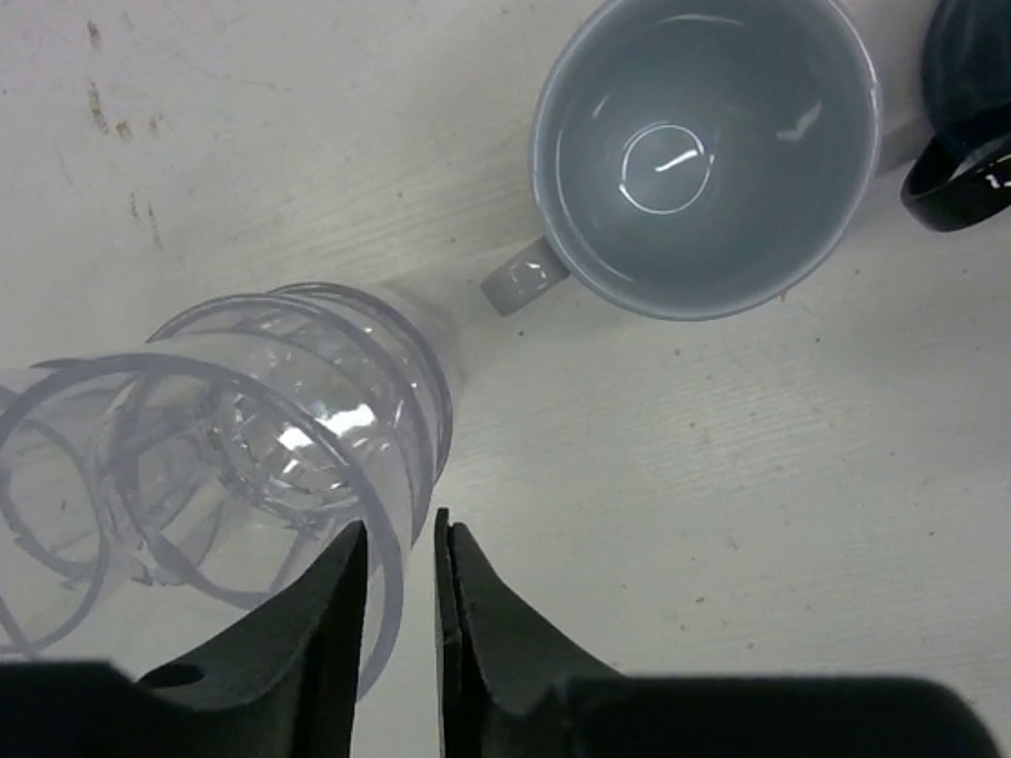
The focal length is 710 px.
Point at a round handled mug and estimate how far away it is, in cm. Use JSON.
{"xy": [702, 148], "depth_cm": 25.4}
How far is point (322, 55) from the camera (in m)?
0.273
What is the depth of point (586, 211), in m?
0.203
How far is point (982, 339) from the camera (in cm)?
26.1
